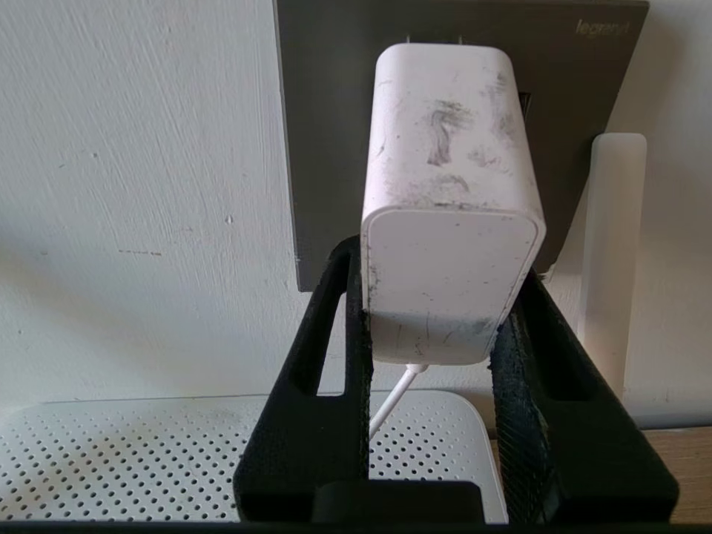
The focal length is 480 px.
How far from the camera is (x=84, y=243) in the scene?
0.167 meters

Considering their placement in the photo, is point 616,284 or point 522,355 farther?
point 616,284

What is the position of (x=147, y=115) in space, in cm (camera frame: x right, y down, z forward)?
(-5.9, -4.3, 13.9)

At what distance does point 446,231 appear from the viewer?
0.084 m

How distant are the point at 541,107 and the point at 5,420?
25.0 cm

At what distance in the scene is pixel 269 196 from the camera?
156 millimetres

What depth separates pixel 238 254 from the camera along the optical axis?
0.561 feet

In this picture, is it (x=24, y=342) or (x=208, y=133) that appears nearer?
(x=208, y=133)

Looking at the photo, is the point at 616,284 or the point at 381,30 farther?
the point at 616,284

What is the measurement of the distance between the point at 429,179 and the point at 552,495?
0.174ft

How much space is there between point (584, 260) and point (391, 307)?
3.02 inches

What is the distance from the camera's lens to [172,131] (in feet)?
0.466

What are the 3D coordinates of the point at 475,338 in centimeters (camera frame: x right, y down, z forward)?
(2.7, 1.6, 10.7)

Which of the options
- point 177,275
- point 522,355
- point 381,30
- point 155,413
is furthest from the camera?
point 155,413

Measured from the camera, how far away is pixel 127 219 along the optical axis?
16.1cm

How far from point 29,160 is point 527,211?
0.476 ft

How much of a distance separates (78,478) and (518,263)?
0.197 metres

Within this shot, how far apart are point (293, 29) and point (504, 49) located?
52 mm

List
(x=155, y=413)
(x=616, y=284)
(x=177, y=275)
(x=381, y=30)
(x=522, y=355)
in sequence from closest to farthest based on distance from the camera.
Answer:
(x=522, y=355)
(x=381, y=30)
(x=616, y=284)
(x=177, y=275)
(x=155, y=413)

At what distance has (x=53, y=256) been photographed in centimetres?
17.1

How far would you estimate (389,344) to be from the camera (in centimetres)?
11.2

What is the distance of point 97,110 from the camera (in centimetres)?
13.8

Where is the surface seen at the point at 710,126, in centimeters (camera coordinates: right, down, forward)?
(11.5, -4.6, 14.8)
